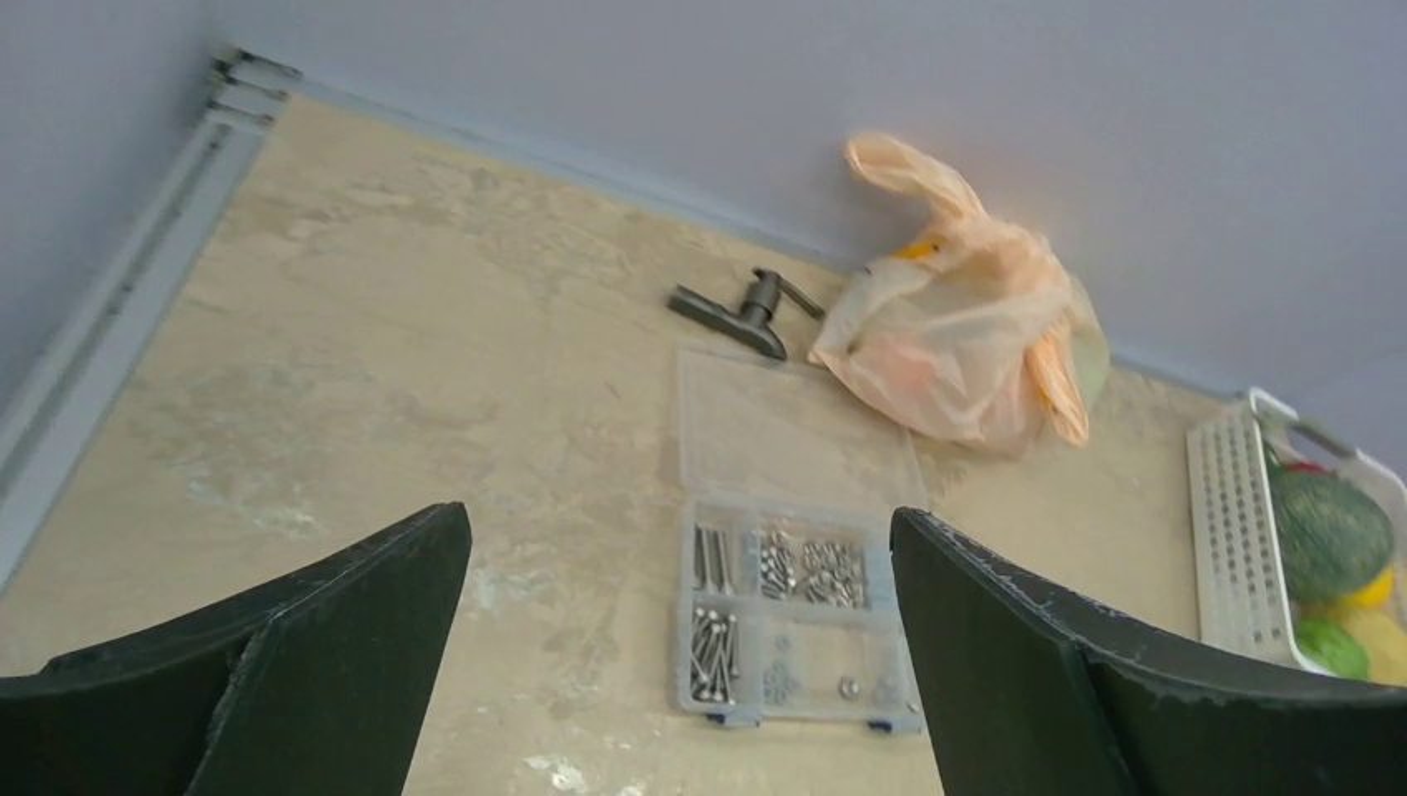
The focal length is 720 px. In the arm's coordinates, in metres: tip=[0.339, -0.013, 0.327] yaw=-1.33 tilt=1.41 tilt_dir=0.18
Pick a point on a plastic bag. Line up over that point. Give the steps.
Plastic bag: at (959, 319)
Where the gripper would land: (494, 721)
Gap right in the picture: about 0.284 m
Gap up in the picture: about 0.278 m
Picture right, in the arm's axes = (cos(yaw), sin(yaw)) = (cos(-1.33), sin(-1.33)) = (0.238, -0.971)
Picture up, in the arm's axes = (-sin(yaw), cos(yaw)) = (0.971, 0.238)
Move = gap right * picture right + gap up * picture up = 0.284 * (0.238, -0.971) + 0.278 * (0.971, 0.238) = (0.338, -0.210) m
Target = tip + move = (0.339, -0.013) + (0.338, -0.210) = (0.677, -0.223) m
Distance to move = sqrt(0.338^2 + (-0.210)^2) = 0.398 m
Already lined up (within 0.02 m)? 0.398 >= 0.02, so no
